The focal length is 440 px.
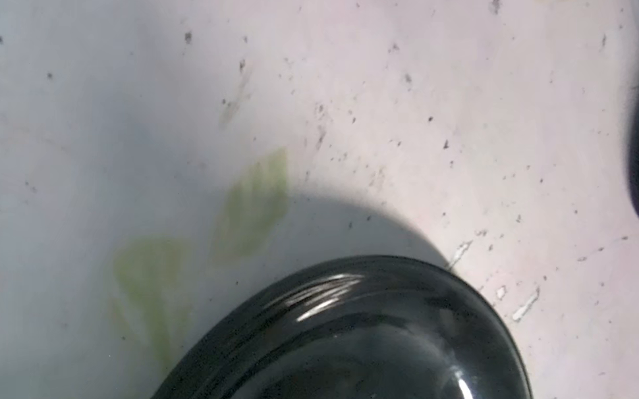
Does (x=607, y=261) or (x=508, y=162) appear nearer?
(x=508, y=162)

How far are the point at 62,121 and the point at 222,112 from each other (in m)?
0.037

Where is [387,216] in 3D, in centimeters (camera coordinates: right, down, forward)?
(1.9, 0.6, 14.3)

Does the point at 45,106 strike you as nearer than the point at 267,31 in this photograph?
Yes

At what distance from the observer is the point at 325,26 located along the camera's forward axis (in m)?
0.130

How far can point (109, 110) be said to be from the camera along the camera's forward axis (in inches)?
3.64

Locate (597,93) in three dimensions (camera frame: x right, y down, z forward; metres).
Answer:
(0.098, -0.032, 0.209)

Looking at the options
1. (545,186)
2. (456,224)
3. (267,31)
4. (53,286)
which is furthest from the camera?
(545,186)

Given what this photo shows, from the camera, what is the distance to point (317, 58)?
0.128 metres

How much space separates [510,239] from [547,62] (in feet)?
0.188

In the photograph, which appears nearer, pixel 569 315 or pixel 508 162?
pixel 508 162

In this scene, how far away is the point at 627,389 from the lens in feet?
0.768

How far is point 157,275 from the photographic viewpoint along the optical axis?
0.315 ft

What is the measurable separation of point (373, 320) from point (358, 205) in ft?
0.111

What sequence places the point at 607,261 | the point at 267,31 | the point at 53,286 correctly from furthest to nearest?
the point at 607,261
the point at 267,31
the point at 53,286

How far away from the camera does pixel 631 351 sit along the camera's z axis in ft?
0.770

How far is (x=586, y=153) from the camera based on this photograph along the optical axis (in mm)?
206

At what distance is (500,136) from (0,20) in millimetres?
151

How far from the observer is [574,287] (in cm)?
20.4

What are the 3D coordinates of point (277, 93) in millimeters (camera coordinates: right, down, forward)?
(-12, -24, 120)

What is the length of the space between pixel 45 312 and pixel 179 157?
44mm

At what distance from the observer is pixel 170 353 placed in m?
0.096

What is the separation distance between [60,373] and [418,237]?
0.111m
